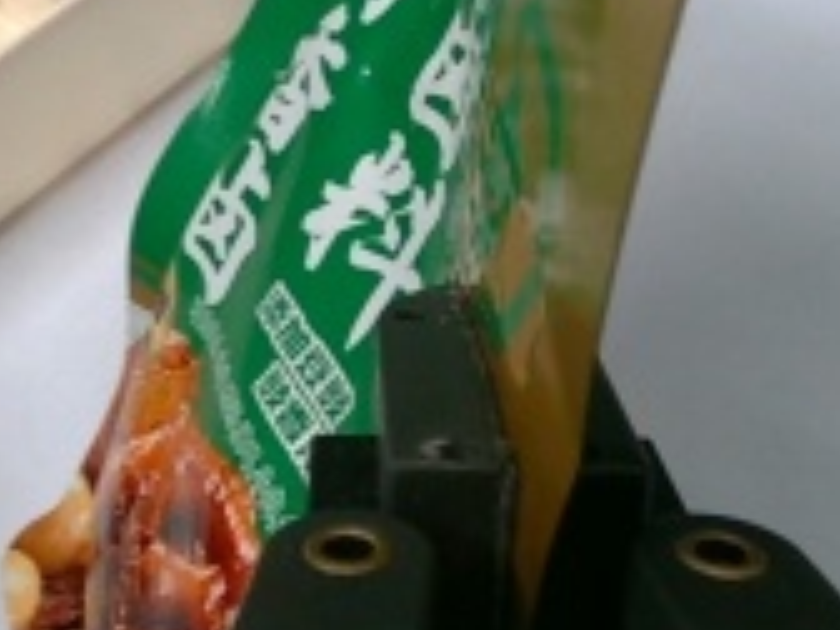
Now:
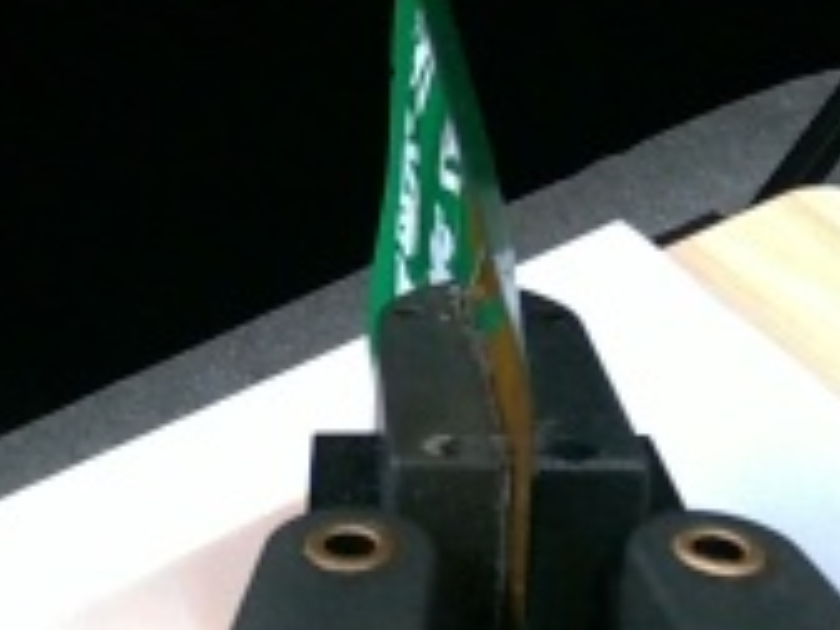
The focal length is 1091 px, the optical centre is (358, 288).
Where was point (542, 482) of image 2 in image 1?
on the gripper
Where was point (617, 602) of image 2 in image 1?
on the gripper
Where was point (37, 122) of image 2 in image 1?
out of view
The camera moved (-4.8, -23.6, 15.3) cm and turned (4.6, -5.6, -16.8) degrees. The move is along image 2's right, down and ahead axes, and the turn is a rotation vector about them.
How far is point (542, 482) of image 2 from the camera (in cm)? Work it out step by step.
In image 1: it moves with the camera, so can't triangulate
Depth by eye ≈ 7.5 cm
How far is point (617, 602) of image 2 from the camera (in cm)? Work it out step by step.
In image 1: it moves with the camera, so can't triangulate
Depth by eye ≈ 7.3 cm
